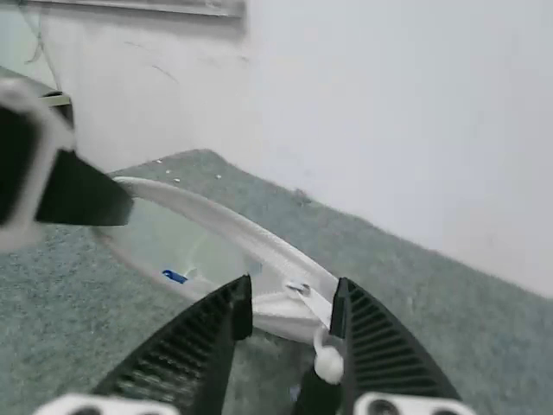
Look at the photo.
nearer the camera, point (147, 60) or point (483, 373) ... Point (483, 373)
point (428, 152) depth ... 0.459 m
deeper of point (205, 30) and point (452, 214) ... Point (205, 30)
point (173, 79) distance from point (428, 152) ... 0.476 m
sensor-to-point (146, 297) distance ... 0.391 m
